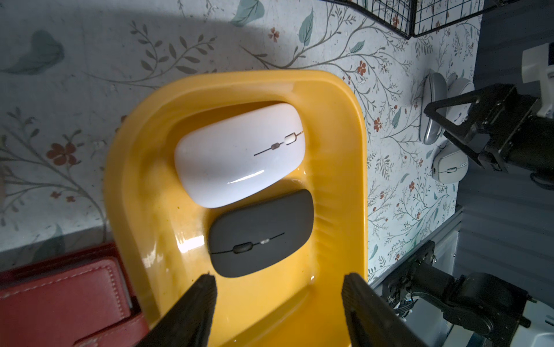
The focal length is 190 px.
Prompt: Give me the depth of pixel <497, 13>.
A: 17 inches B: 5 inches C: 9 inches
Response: A

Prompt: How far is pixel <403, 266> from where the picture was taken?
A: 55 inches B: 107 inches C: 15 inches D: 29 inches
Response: C

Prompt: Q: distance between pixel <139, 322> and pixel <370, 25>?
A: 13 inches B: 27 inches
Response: A

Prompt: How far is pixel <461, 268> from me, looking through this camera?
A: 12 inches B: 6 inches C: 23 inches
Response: C

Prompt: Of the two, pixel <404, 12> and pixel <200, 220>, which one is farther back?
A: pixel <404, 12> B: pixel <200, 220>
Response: A

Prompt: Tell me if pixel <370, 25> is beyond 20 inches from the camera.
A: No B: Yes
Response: A

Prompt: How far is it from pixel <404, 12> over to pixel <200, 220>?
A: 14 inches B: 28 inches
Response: A

